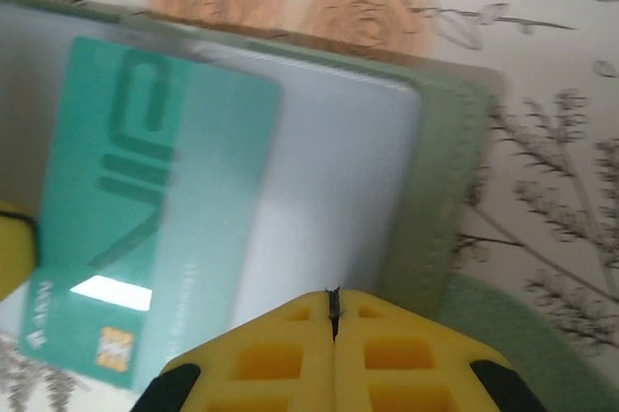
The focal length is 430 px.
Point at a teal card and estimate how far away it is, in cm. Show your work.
Pixel: (161, 144)
Edges: (107, 382), (180, 59)
Span in the image = √((180 − 107)² + (382 − 59)²) = 331 px
True span ≈ 8.7 cm
Distance = focal length × true span ÷ span in the image = 430 × 8.7 ÷ 331 = 11.3 cm
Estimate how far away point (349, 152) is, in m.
0.10
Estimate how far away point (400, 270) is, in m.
0.10
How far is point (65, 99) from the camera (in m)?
0.11
